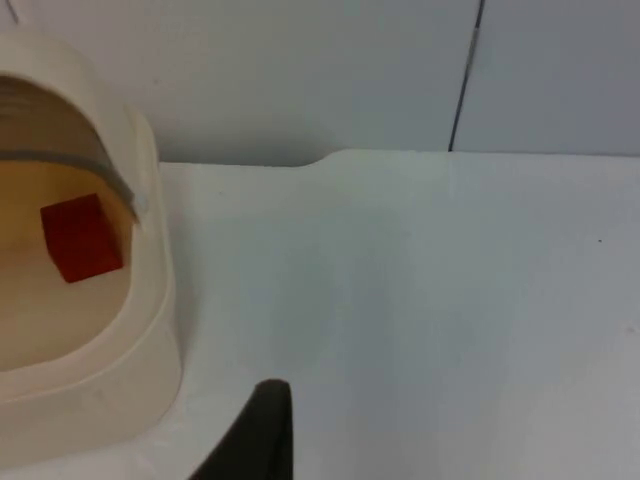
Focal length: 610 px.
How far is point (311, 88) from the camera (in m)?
0.58
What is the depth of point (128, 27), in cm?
53.6
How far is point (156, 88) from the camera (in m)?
0.59
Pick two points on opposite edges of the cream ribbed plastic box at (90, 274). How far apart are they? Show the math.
Physical size ≈ 25.7 cm
Edges: (90, 66), (90, 447)
Apparent size = 447 − 66 = 381 px
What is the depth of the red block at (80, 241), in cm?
51.6
